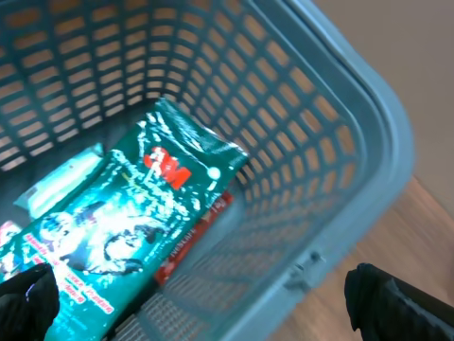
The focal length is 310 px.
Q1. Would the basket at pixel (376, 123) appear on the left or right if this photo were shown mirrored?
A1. left

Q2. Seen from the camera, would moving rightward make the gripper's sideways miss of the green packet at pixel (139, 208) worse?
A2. yes

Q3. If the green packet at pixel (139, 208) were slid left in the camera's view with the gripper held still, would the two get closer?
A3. no

